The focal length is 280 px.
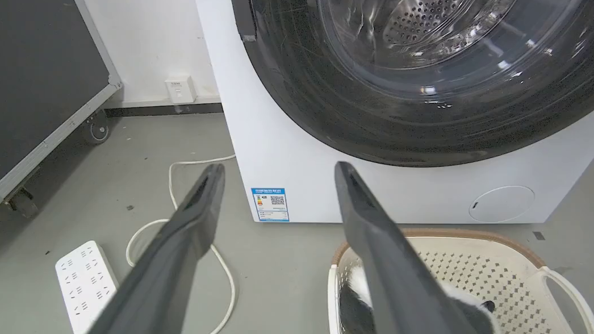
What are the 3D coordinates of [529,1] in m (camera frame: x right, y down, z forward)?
(0.302, -0.215, 0.346)

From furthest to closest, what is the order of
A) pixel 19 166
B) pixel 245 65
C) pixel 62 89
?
pixel 62 89 → pixel 19 166 → pixel 245 65

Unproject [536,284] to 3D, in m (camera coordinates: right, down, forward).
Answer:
(0.330, 0.162, 0.385)

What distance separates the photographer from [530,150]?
1.472 ft

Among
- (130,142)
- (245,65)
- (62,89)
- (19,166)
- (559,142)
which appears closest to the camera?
(245,65)

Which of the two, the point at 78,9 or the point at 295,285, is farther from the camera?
the point at 78,9

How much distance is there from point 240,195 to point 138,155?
0.450 metres

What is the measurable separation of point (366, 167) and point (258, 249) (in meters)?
0.296

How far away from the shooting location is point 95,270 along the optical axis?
578 millimetres

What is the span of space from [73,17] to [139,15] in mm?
197

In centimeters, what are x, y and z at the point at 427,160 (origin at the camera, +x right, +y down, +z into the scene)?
(19.2, -1.0, 41.5)

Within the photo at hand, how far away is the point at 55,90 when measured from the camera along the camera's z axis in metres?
0.757

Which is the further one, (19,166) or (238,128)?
(19,166)

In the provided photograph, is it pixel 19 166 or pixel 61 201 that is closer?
pixel 19 166

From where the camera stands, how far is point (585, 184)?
0.668 metres

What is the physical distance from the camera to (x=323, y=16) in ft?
1.141

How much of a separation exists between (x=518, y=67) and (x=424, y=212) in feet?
1.016

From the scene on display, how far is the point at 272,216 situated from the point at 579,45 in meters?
0.547

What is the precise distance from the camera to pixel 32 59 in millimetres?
679

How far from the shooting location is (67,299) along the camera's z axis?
533mm

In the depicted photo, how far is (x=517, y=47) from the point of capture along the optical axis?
1.188ft

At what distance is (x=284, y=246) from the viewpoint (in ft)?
2.005

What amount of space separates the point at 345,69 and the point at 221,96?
0.615ft
